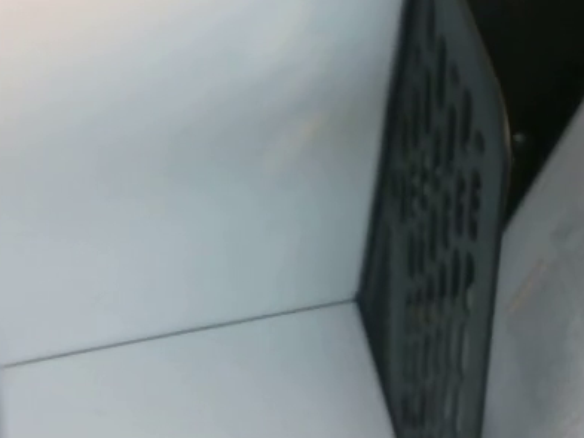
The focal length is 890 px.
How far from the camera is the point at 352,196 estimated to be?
1.339ft

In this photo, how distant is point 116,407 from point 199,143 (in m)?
0.218

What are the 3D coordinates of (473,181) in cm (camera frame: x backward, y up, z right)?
(-26.9, 1.1, 5.5)

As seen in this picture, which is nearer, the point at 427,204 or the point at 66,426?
the point at 427,204

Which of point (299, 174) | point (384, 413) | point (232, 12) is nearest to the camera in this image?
point (232, 12)

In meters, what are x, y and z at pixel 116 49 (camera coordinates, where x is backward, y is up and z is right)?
(-0.297, 0.056, -0.057)

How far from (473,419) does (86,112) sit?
0.572ft

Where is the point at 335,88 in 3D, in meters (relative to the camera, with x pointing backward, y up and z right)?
(-0.337, 0.049, 0.016)

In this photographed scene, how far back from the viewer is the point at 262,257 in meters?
0.440

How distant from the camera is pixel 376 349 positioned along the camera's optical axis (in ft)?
1.544

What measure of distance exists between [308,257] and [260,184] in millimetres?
77

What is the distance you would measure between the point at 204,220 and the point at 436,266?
4.66 inches

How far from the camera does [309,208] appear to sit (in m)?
0.409

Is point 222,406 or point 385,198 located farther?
point 222,406

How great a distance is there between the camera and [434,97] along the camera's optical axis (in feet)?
0.950

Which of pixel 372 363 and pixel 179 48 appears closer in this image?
pixel 179 48

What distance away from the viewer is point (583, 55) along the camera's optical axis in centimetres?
34.2

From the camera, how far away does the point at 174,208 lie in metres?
0.386

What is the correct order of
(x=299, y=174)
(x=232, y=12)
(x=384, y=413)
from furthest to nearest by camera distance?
(x=384, y=413)
(x=299, y=174)
(x=232, y=12)

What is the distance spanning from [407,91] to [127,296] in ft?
0.638

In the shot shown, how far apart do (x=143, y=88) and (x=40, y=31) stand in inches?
1.70

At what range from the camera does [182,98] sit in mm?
325

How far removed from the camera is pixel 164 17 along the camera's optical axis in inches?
11.35
